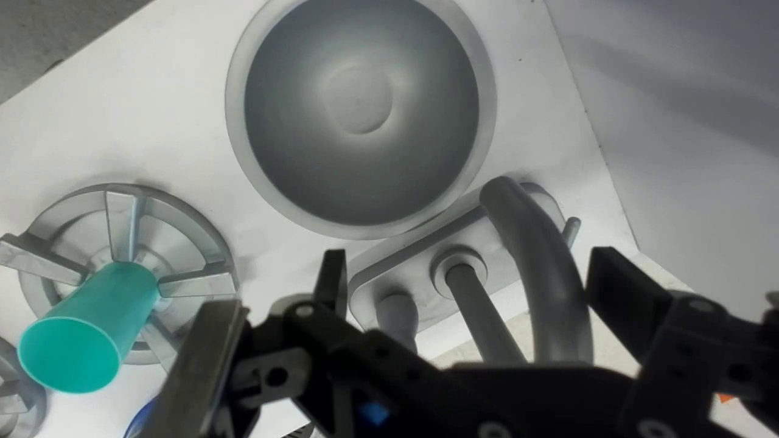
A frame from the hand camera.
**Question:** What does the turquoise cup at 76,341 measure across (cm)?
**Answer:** roughly 4.5 cm

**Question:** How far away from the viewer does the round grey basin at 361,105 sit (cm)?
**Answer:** It's 29.8 cm away.

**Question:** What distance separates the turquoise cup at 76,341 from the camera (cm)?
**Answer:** The turquoise cup at 76,341 sits about 24.7 cm away.

